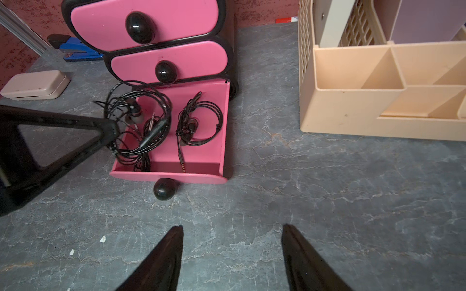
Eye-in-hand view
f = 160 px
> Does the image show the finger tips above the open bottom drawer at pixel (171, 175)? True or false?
False
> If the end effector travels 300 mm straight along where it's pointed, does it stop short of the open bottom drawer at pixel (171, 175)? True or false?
False
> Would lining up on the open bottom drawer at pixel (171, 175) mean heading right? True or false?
False
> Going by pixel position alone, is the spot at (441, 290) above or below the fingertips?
Below
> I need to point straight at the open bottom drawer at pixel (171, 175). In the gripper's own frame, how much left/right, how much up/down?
Left by 79 mm, then down by 47 mm
